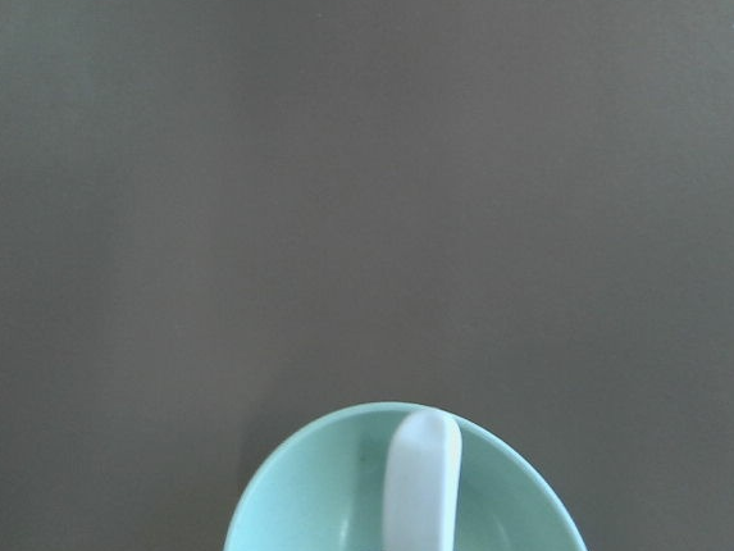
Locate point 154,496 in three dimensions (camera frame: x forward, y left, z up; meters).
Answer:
(0.296, 0.106, -0.110)

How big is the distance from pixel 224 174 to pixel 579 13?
19.2 cm

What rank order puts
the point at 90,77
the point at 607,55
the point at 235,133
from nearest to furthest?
the point at 607,55 < the point at 235,133 < the point at 90,77

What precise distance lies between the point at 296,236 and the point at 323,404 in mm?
84

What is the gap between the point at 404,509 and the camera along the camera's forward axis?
0.150 metres

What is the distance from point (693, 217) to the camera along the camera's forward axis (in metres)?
0.249

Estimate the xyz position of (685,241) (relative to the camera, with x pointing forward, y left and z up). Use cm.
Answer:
(24.8, -13.3, 1.4)

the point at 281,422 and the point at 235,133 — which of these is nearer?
the point at 281,422

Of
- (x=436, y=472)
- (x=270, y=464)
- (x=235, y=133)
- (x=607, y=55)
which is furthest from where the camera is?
(x=235, y=133)

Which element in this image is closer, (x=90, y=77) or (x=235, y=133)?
(x=235, y=133)

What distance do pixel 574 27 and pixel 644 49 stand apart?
3.3 centimetres

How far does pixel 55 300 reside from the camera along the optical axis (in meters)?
0.332

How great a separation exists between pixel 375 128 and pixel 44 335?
217 mm

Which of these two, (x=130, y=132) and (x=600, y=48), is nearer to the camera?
(x=600, y=48)

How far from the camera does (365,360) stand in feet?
0.909

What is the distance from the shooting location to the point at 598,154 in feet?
0.863

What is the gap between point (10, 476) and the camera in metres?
0.321

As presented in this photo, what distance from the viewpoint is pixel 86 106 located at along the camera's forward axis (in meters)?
0.349

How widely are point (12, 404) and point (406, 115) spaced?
0.267 metres

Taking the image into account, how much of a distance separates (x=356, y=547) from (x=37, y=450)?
0.186 m

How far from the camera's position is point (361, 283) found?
11.16 inches

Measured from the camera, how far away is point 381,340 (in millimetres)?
277

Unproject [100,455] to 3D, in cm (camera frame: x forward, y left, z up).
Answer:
(30.8, 13.9, -9.4)
